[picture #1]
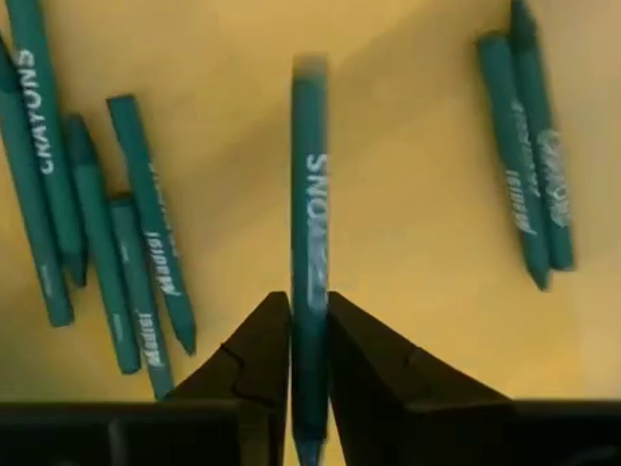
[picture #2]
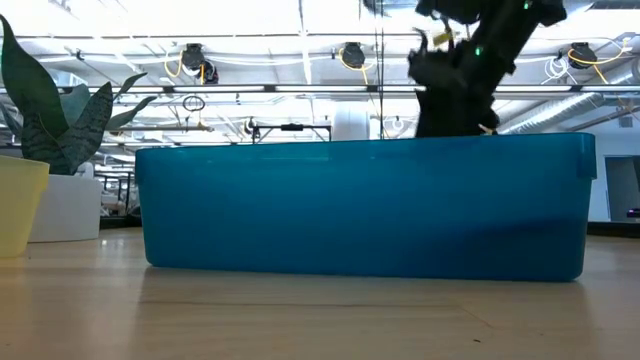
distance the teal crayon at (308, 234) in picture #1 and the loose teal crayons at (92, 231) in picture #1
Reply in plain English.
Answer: My estimate is 81 millimetres.
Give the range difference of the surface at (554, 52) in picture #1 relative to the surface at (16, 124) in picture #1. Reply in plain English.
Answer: The surface at (554, 52) in picture #1 is 25 millimetres farther back.
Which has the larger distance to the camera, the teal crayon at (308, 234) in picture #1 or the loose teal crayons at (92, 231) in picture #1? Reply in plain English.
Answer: the loose teal crayons
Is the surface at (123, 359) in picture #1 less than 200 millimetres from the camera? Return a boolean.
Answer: True
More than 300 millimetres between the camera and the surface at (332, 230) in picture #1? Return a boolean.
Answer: False
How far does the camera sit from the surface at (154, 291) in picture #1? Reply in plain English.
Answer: 147 millimetres from the camera.
